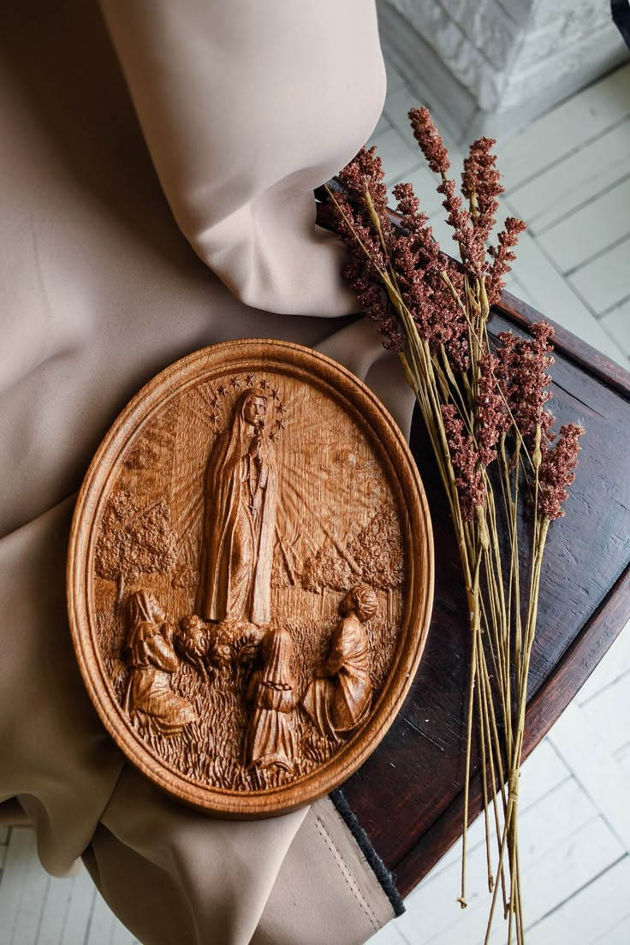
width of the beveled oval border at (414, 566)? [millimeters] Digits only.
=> 205
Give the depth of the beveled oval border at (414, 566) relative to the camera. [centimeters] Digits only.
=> 67.0
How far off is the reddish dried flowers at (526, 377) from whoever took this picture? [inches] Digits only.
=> 27.1
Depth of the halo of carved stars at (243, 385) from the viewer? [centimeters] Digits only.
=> 70.1
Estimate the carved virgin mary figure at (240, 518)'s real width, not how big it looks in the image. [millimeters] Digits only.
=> 40
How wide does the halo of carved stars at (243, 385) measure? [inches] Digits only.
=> 1.7
